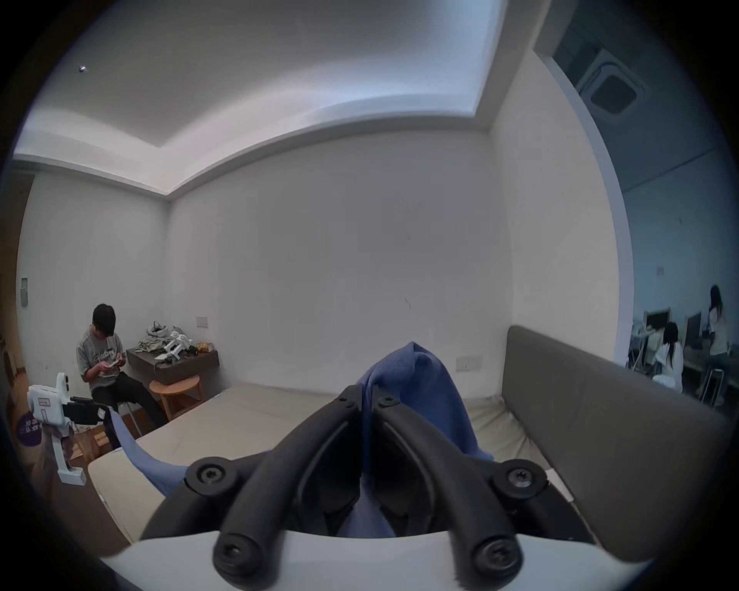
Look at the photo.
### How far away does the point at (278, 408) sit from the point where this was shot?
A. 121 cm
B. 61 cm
A.

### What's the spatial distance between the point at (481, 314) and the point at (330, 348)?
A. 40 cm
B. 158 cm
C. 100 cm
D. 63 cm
C.

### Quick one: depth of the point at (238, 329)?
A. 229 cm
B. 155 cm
B.

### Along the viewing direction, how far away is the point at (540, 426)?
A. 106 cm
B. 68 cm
B.

